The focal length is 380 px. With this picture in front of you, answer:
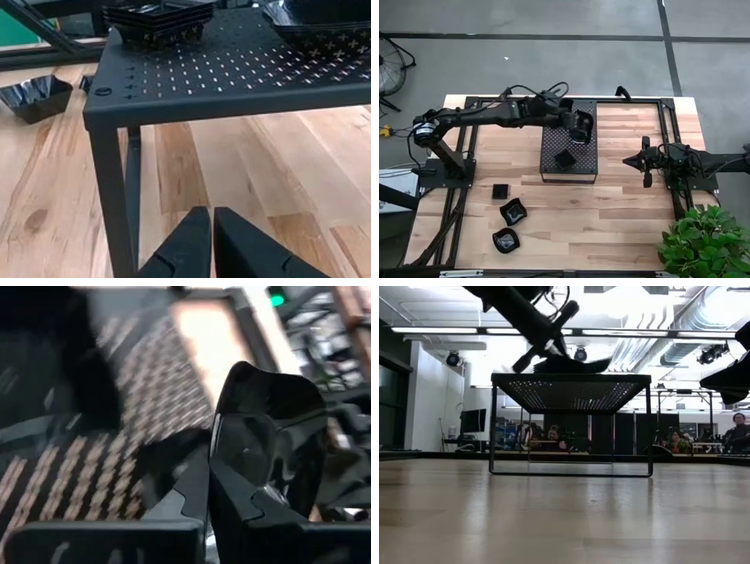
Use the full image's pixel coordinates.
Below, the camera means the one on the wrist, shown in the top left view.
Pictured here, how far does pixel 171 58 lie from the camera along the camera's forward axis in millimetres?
256

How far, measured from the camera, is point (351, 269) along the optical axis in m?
0.265

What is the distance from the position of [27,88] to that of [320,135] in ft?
1.283

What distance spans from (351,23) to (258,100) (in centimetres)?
8.0

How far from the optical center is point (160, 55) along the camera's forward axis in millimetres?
266

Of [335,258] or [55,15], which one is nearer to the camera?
[335,258]

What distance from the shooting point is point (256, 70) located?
0.228 m

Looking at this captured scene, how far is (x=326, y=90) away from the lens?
20.0 centimetres

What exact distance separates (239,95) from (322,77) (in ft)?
0.171

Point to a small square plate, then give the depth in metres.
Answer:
(162, 16), 0.270 metres

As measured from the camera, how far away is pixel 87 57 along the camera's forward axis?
741 mm

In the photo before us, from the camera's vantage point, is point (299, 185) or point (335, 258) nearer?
point (335, 258)

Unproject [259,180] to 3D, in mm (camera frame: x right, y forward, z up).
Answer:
(71, 365, -41)

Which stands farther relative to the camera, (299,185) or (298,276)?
(299,185)

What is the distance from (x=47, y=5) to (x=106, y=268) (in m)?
1.043

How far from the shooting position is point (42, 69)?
2.352ft

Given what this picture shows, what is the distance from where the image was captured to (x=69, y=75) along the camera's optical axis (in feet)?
2.234

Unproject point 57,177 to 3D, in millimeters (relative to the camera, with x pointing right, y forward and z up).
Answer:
(-134, 391, -40)
